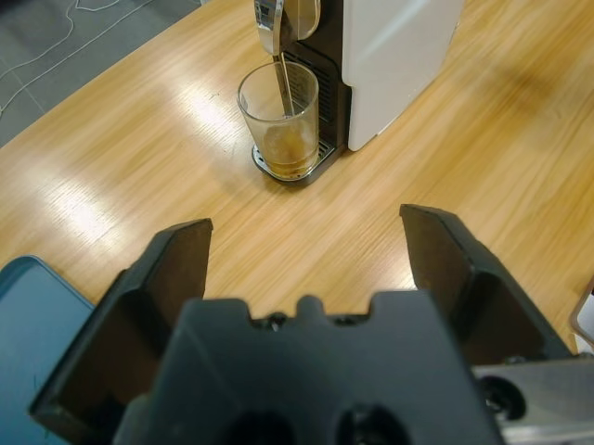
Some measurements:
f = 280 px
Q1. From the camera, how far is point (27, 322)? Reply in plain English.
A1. It's 11.4 inches away.

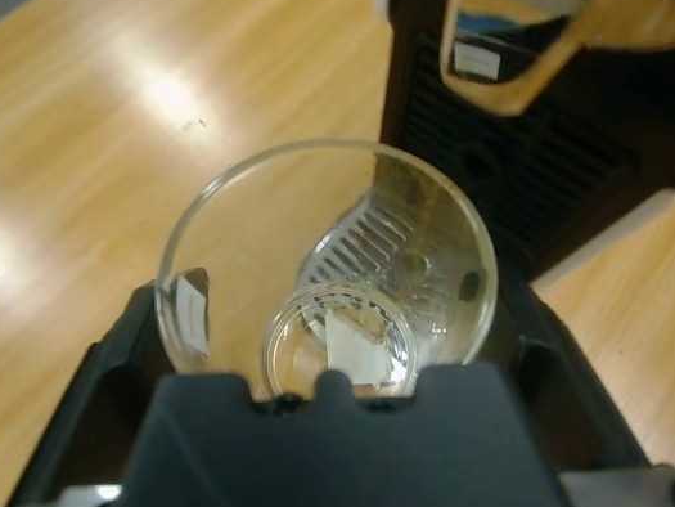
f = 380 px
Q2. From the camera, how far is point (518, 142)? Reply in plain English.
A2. It's 4.5 inches away.

